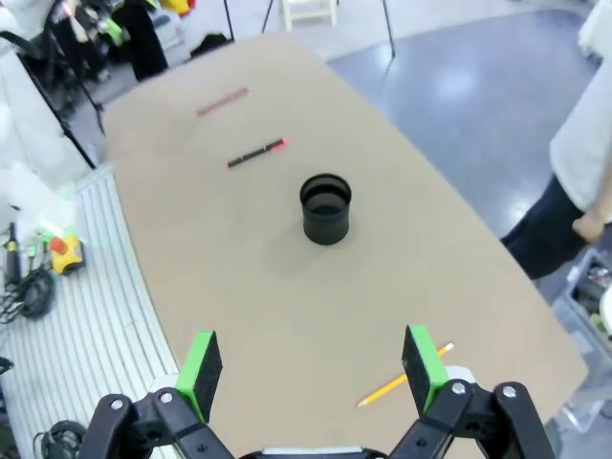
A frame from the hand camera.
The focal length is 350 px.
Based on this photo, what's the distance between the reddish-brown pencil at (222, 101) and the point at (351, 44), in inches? Roughly 81.1 in
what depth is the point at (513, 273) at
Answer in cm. Roughly 55.9 cm
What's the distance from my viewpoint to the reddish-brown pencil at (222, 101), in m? Roughly 0.803 m
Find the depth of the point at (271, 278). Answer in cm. Roughly 59.0 cm
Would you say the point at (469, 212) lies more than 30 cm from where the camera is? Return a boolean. True
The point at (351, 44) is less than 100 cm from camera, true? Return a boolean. False
